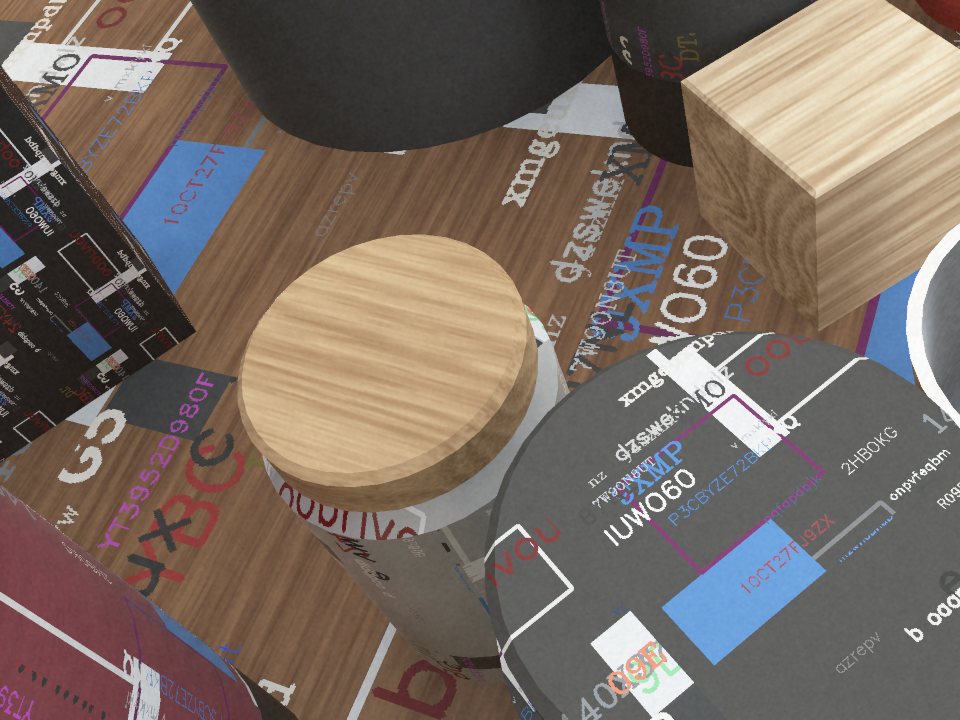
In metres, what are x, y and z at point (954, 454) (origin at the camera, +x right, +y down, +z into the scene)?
(0.062, 0.012, 0.143)

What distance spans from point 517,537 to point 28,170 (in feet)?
0.798

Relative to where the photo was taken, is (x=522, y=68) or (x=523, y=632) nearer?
(x=523, y=632)

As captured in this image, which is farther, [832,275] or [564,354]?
[564,354]

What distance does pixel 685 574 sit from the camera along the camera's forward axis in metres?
0.143

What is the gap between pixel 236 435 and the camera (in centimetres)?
37.4

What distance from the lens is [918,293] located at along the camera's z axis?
23.3 centimetres

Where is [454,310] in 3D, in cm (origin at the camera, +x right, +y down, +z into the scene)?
(-0.5, -1.0, 22.8)

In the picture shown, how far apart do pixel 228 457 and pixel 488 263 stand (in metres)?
0.171

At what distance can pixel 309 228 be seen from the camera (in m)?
0.423

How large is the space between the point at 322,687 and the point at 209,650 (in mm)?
57

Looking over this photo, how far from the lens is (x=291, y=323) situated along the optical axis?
23.8 cm

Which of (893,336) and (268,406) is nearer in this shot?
(268,406)

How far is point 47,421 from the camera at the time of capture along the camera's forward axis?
15.55 inches

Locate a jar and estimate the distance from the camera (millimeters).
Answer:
(402, 425), 214 millimeters

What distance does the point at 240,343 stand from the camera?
0.398 meters

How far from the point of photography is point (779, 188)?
1.000 feet

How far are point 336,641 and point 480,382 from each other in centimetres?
13.8
